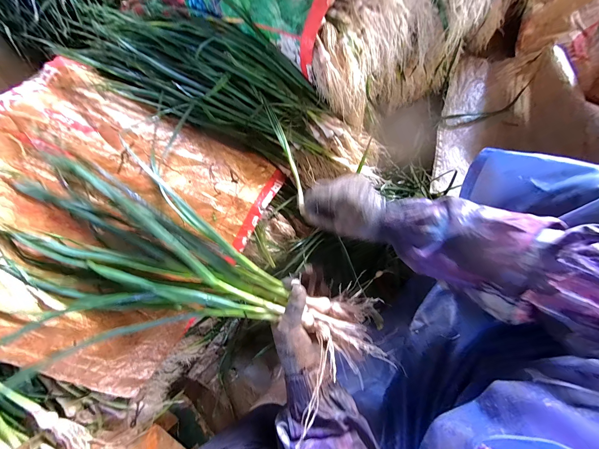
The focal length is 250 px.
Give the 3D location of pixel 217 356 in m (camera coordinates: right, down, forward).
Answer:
(-0.222, 0.355, 0.686)

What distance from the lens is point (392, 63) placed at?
20.44 inches

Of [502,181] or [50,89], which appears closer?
[502,181]

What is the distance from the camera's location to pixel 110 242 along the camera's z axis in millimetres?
410

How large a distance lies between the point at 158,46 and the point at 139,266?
0.45 meters

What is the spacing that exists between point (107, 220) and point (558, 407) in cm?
59.0

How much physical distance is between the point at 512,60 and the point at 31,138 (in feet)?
4.04

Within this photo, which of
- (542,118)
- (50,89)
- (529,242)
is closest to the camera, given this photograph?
(529,242)

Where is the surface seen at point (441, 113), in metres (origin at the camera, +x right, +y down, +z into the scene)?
(0.429, -0.335, 0.770)

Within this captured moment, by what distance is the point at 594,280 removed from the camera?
221 millimetres

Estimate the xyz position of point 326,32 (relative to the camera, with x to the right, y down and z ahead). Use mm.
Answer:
(45, -314, 417)

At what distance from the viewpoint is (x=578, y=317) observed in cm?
22.6

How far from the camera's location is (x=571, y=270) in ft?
0.77

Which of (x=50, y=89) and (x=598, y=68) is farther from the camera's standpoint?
(x=598, y=68)

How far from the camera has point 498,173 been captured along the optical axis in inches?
16.26

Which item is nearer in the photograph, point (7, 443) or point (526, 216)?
point (526, 216)

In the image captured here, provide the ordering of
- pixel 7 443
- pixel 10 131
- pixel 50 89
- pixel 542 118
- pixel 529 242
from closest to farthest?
pixel 529 242 < pixel 7 443 < pixel 10 131 < pixel 50 89 < pixel 542 118

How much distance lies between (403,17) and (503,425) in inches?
24.02

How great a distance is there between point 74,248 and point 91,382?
19.7 cm

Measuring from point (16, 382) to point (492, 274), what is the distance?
0.64m

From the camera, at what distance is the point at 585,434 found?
0.18 metres

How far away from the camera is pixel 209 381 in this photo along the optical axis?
68.2 cm

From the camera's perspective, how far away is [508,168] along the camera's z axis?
402 mm
